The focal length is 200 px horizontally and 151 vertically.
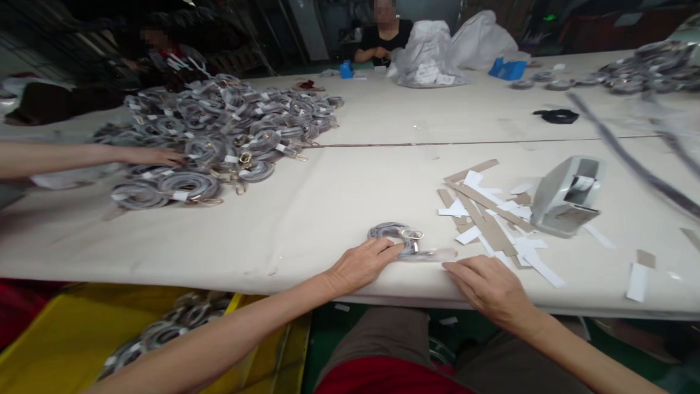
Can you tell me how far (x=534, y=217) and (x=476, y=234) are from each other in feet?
0.44

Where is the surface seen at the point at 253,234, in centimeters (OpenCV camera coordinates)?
(-20.3, 10.8, 47.3)

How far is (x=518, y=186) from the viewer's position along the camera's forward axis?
16.09 inches

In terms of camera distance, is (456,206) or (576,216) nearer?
(576,216)

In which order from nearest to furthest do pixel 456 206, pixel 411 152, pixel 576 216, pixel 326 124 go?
1. pixel 576 216
2. pixel 456 206
3. pixel 411 152
4. pixel 326 124

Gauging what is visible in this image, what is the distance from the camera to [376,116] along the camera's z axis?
826 mm

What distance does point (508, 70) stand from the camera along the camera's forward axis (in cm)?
88.0

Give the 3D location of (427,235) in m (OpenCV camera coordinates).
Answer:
(0.158, 0.105, 0.379)

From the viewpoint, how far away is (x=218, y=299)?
890 millimetres

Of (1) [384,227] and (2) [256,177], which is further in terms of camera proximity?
(2) [256,177]

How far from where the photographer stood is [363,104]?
0.95 metres

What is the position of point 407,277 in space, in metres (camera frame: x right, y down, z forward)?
(0.103, 0.188, 0.334)

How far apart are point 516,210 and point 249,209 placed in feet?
2.08

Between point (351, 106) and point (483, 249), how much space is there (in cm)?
98.4

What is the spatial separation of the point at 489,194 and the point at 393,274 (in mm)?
321

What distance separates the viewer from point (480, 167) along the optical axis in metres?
0.48

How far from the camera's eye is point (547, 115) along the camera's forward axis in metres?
0.57

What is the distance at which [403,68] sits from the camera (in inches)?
40.36

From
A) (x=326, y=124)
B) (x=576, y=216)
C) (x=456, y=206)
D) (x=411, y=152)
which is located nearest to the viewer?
(x=576, y=216)

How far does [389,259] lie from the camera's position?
0.33 metres

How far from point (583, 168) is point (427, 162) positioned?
0.33 meters

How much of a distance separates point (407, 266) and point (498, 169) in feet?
1.37
